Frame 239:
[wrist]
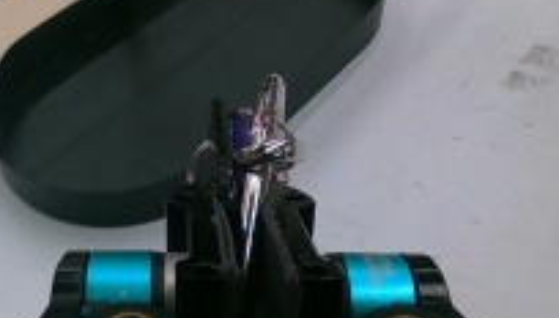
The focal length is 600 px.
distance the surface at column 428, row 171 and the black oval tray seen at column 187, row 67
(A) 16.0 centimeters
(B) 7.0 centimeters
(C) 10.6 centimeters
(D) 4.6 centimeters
(A)

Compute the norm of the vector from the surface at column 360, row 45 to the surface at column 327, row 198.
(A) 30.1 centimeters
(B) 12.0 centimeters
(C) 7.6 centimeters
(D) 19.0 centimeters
(B)

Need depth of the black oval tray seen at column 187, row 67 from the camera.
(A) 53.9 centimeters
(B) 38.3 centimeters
(B)

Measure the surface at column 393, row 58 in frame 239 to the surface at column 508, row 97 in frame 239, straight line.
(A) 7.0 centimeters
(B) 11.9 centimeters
(A)

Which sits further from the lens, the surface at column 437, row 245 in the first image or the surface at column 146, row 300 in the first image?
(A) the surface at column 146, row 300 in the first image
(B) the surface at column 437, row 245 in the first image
(B)

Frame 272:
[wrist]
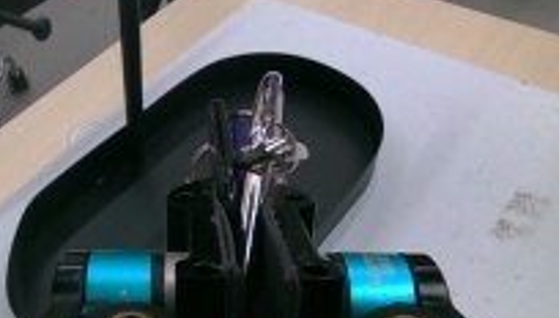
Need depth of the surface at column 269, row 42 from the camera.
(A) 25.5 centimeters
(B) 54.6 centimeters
(B)

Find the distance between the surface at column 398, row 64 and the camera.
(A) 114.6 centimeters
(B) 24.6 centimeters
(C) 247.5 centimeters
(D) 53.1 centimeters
(D)

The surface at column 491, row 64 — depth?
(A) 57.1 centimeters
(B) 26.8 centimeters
(A)

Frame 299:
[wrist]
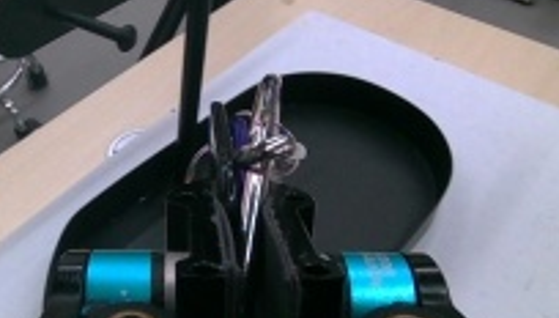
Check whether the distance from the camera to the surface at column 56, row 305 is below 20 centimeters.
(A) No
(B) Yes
(B)

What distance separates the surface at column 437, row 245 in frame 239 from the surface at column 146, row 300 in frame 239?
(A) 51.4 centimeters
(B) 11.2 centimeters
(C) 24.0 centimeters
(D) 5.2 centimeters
(C)

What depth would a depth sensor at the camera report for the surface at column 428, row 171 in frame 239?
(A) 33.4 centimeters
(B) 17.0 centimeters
(A)

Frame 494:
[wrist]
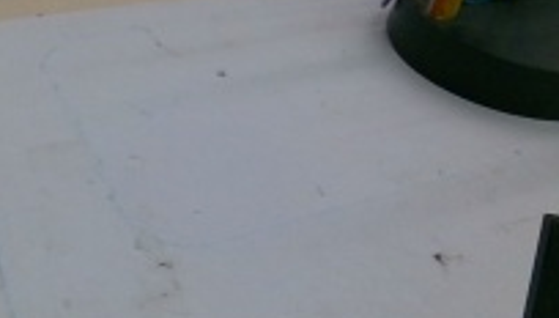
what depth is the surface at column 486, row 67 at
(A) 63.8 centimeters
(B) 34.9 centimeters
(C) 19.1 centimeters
(B)

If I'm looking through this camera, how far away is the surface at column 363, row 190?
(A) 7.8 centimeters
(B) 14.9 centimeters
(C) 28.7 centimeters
(C)

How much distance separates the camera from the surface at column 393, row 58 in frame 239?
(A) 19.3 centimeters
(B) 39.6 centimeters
(B)

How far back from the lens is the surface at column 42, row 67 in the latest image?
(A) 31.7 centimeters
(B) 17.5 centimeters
(A)

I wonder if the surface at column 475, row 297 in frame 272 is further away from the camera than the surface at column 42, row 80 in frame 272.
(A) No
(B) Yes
(A)

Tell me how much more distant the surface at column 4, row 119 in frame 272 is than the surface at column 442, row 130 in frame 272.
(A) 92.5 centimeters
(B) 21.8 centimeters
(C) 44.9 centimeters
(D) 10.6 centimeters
(A)

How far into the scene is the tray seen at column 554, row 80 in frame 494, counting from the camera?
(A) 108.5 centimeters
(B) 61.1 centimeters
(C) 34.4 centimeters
(C)

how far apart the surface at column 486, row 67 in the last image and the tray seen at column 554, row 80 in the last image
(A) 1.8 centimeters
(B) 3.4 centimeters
(B)

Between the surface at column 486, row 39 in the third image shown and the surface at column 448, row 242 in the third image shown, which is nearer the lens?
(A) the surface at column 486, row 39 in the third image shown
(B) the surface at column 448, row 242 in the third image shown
(B)

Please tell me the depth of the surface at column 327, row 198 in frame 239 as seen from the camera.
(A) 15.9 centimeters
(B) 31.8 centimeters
(B)

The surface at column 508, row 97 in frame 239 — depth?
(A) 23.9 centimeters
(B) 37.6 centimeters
(B)

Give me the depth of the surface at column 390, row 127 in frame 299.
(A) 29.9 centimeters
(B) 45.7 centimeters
(B)

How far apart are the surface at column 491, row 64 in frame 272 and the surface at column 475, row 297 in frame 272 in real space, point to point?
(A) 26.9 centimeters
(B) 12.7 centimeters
(A)

